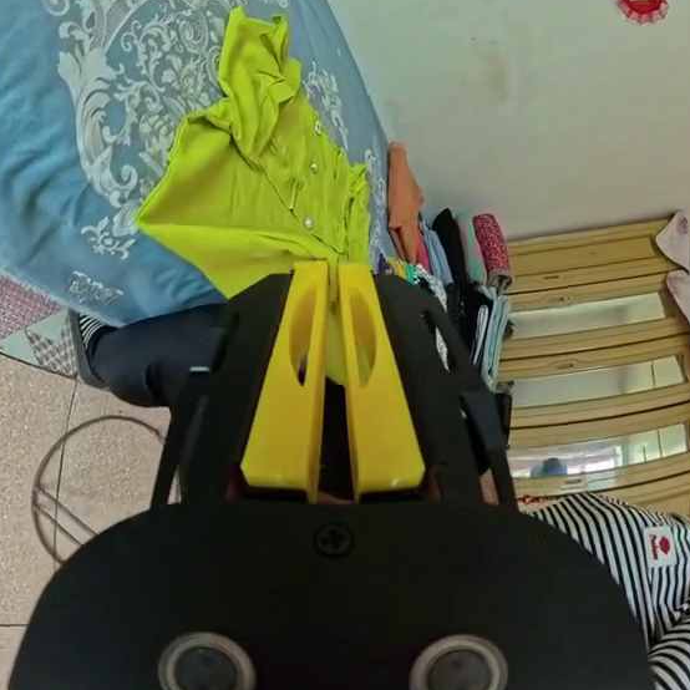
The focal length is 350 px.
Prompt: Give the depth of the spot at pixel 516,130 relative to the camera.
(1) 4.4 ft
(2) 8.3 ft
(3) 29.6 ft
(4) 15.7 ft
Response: (1)

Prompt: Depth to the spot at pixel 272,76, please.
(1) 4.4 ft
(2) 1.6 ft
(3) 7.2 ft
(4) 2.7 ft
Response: (2)

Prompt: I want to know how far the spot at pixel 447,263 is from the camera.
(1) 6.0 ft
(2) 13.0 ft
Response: (1)

